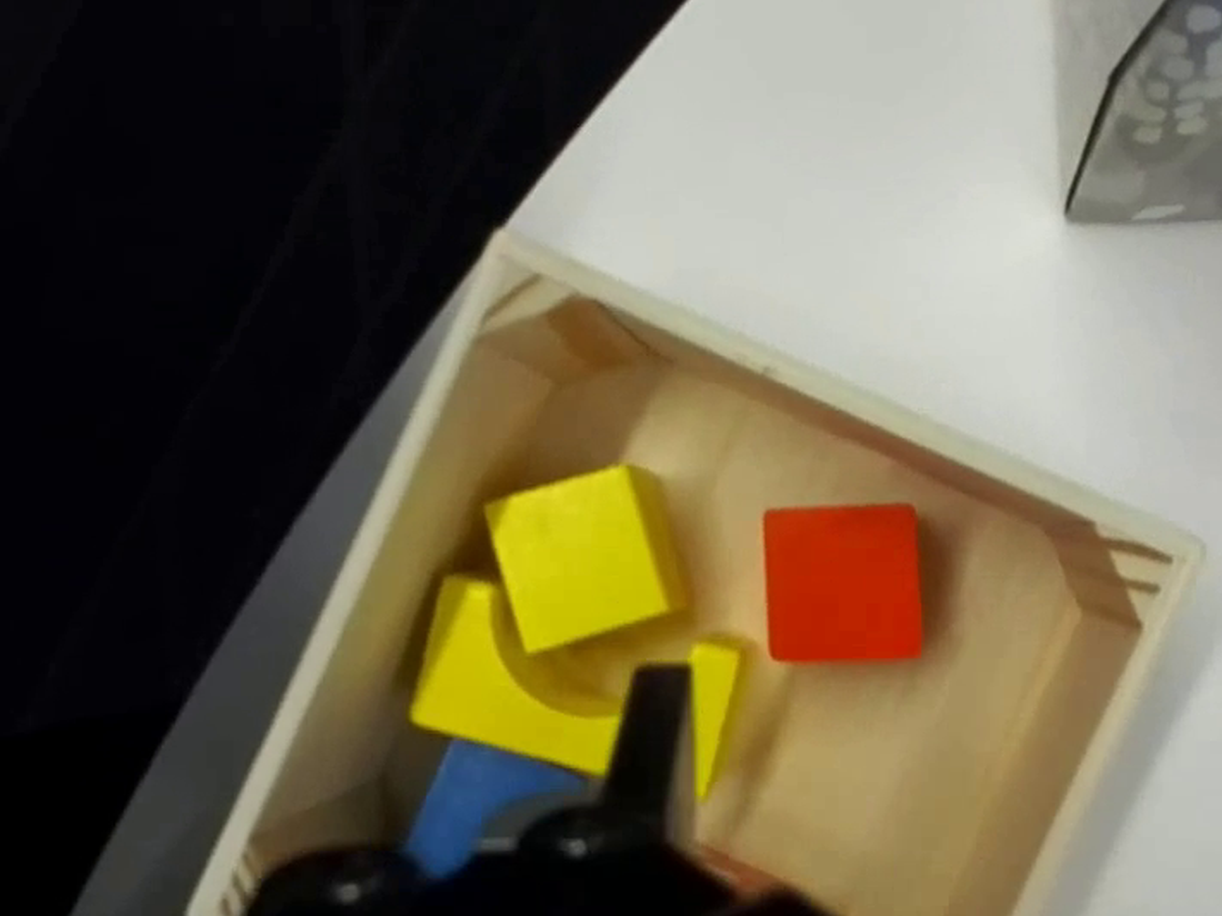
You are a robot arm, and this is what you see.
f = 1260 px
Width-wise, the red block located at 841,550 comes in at 2.8 centimetres.
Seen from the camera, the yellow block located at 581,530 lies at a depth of 23.7 centimetres.
